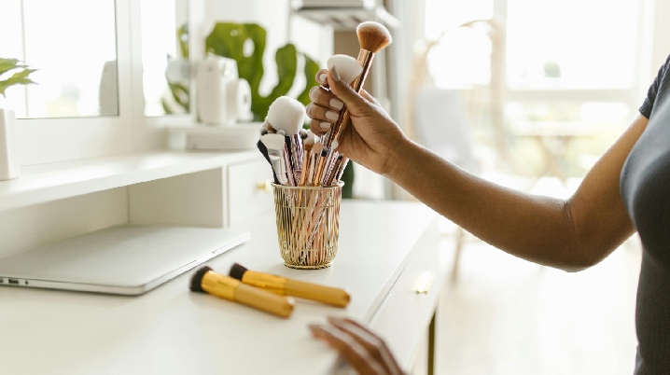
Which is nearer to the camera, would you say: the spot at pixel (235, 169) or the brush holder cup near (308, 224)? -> the brush holder cup near (308, 224)
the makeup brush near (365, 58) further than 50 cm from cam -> yep
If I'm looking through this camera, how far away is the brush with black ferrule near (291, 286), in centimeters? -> about 110 cm
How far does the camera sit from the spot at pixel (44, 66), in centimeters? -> about 140 cm
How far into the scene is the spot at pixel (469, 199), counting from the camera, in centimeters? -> about 133 cm
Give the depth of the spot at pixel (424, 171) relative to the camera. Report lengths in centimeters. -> about 131 cm
